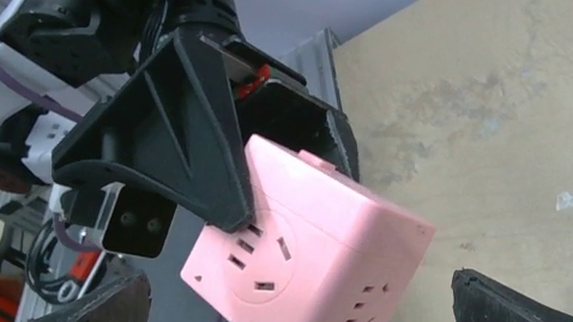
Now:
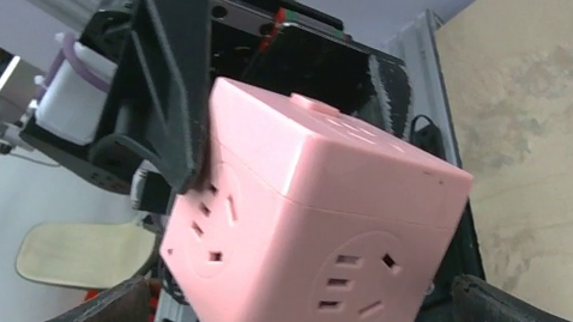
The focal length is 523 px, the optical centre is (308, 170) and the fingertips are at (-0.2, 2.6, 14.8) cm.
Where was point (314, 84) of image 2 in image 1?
[276, 127]
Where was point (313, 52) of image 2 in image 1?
[285, 103]
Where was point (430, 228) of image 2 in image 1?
[409, 263]
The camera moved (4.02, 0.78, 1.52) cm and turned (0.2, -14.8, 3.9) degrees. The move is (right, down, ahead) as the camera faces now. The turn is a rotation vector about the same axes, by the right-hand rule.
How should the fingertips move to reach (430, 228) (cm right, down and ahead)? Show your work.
Match in image 1: (409, 263)
Lens distortion: small
With the camera's turn undone = (409, 263) rotated by (-0.2, 14.8, -3.9) degrees = (567, 261)
Disparity in x = 567 - 430 = 137 px
Pixels from centre = 567 - 308 = 259 px
Depth = (focal length × move right - pixels from centre × move ahead) / disparity = (523 × 4.02 - 259 × 1.52) / 137 = (2102.46 - 393.68) / 137 = 1708.78 / 137 = 12.5 cm
Right of the camera = (x - centre x) × depth / focal length = (430 - 308) × 12.5 / 523 = 2.9 cm
Down from the camera = (y - centre y) × depth / focal length = (228 - 170) × 12.5 / 523 = 1.4 cm
Offset = (right, down, depth) - fingertips = (2.9, 1.4, 12.5) - (-0.2, 2.6, 14.8) = (3.1, -1.2, -2.3) cm
Would the fingertips close on that exact spot? no
